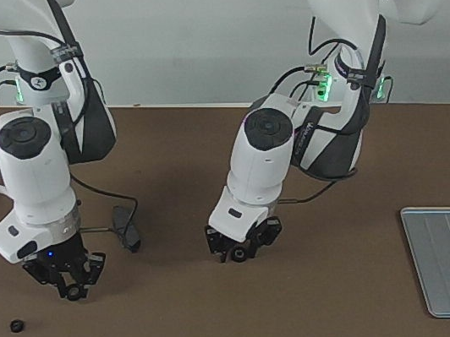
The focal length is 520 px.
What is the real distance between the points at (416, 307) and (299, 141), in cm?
40.5
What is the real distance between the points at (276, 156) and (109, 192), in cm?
47.4
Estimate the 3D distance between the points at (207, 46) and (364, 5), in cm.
118.3
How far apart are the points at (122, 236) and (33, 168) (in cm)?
37.3
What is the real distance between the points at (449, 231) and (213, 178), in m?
0.489
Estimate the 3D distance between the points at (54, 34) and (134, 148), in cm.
43.5
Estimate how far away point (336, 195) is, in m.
1.094
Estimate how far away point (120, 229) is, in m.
1.019
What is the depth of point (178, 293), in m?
0.952
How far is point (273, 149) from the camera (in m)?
0.718
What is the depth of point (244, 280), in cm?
97.2
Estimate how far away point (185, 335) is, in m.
0.906
